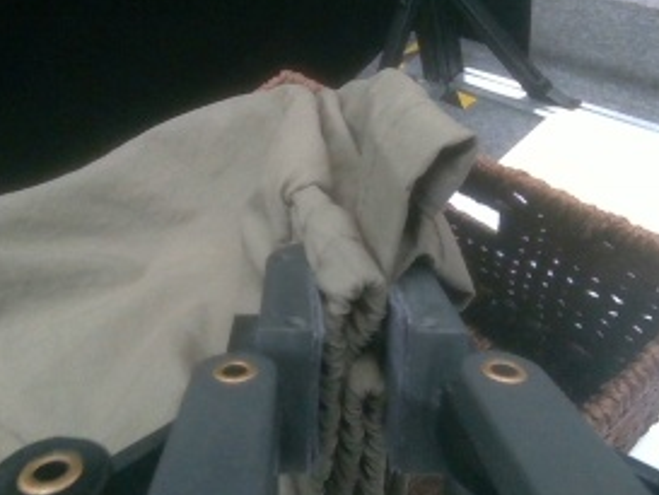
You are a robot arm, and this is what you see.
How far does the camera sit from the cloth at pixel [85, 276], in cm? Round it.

18

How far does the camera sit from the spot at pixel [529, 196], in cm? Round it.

23

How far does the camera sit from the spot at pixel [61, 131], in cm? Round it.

92

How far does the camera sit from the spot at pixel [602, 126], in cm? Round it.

42

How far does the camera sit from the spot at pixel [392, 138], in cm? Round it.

10

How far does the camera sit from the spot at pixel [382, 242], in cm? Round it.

9

